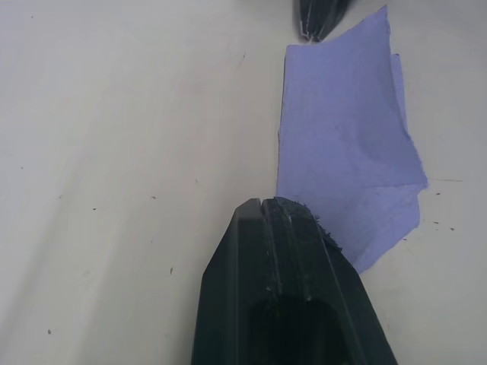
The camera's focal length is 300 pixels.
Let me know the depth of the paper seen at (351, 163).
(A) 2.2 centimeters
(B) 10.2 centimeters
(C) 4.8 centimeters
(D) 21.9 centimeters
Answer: B
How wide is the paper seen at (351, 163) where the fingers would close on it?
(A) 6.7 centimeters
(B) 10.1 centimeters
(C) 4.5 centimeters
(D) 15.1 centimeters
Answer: C
